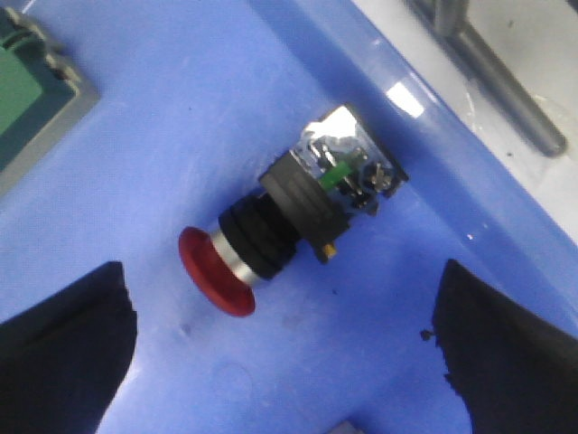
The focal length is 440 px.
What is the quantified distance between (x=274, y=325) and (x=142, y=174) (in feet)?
0.273

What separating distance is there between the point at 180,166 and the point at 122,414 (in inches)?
4.41

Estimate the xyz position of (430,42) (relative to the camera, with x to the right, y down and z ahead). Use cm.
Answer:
(5.2, -5.7, 16.4)

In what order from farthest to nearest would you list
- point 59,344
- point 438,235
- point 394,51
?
point 438,235 > point 394,51 > point 59,344

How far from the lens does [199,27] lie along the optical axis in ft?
0.577

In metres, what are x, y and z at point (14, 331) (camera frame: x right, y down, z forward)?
(-0.043, 0.021, 0.070)

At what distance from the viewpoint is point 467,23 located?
150 mm

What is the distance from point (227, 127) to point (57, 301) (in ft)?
0.360

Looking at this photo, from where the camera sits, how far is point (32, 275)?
0.196m

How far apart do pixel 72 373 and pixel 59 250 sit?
13.0 centimetres

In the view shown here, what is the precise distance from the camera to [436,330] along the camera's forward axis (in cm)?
10.5

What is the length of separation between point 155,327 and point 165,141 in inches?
3.12

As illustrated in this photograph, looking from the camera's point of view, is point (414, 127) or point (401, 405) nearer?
point (414, 127)

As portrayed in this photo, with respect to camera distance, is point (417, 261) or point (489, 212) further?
point (417, 261)

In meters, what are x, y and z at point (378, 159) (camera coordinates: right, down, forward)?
(0.029, -0.012, 0.144)

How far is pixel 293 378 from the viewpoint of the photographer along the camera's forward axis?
0.182 m

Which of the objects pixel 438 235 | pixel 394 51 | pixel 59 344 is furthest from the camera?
pixel 438 235

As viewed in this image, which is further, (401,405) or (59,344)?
(401,405)

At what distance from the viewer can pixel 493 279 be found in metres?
0.168

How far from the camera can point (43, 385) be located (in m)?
0.070

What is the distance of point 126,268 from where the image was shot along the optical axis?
18.9 cm

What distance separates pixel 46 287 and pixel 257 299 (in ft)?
0.309

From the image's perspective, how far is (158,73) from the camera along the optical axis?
180 mm
